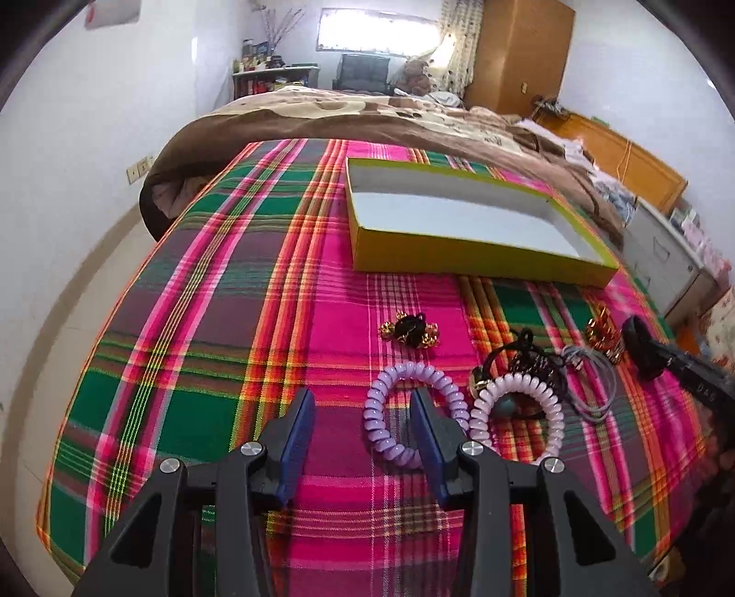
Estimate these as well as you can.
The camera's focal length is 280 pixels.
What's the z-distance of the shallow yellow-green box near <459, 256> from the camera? 7.2 in
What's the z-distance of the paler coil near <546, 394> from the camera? 4.6 in
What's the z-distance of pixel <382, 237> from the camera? 6.5 in
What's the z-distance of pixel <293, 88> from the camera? 48.8 in
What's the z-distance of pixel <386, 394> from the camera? 5.2 in
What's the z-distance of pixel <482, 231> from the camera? 9.7 in
